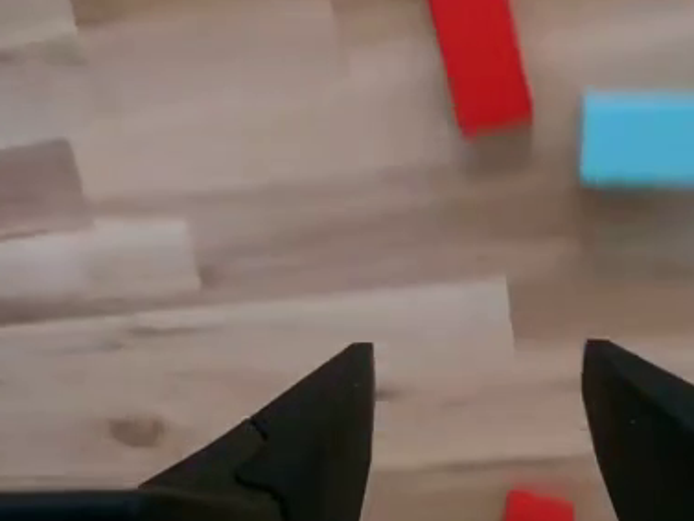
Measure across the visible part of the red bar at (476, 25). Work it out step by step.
Real size: about 2.8 cm
Edges: (437, 34), (511, 18)
Size in the image = sqrt((511 - 437)^2 + (34 - 18)^2) = 76 px
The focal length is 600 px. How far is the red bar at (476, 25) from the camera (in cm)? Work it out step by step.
Depth = focal length * real size / size in the image = 600 * 2.8 / 76 = 22.1 cm
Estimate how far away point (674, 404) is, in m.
0.078
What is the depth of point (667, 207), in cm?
24.5
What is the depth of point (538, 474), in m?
0.283
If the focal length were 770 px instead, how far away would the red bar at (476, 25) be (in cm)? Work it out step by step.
Depth = focal length * real size / size in the image = 770 * 2.8 / 76 = 28.4 cm
